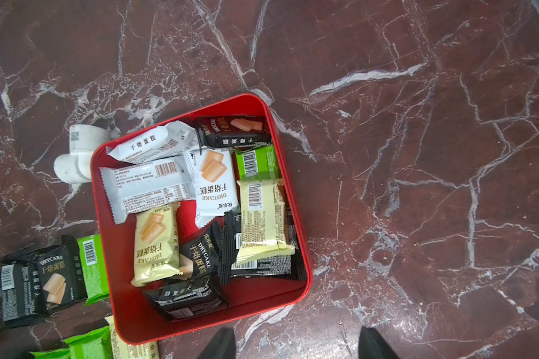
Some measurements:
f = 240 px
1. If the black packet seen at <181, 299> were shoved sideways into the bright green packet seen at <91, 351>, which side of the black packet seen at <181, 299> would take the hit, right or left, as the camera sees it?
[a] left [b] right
a
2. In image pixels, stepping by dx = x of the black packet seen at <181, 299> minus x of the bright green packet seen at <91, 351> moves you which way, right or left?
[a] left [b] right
b
